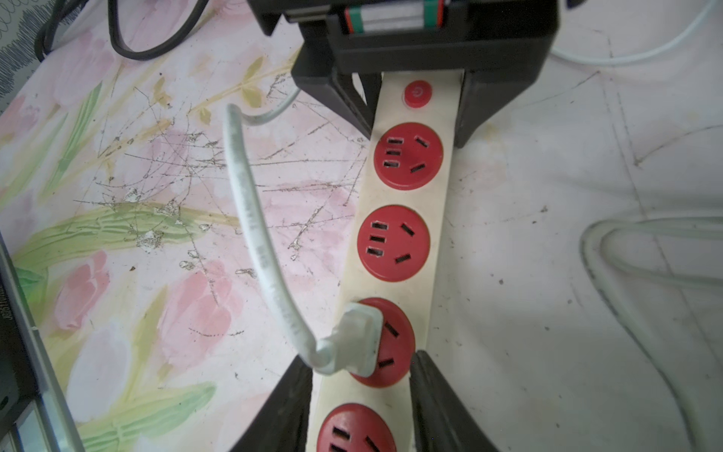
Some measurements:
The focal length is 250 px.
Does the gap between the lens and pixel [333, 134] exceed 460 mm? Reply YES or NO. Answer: NO.
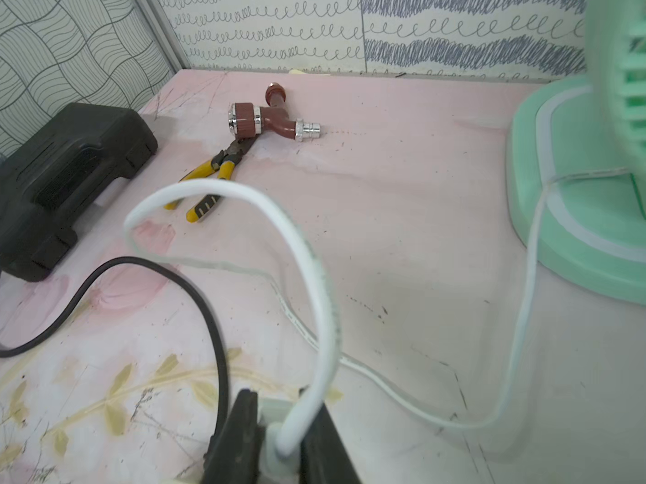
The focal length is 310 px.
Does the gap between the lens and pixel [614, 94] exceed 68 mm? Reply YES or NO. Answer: YES.
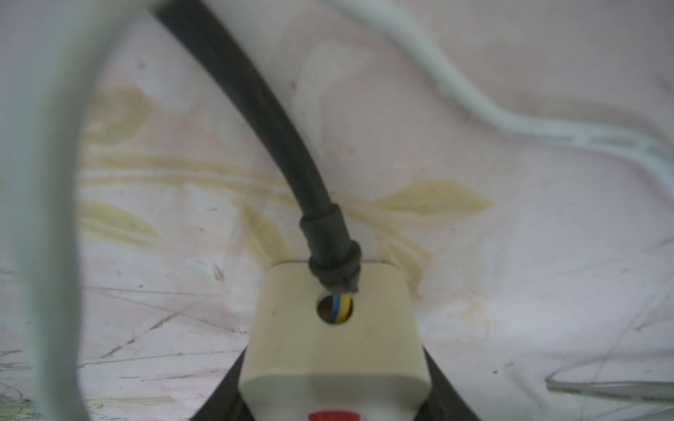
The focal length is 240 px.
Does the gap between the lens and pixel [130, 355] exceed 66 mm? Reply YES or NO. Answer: YES.
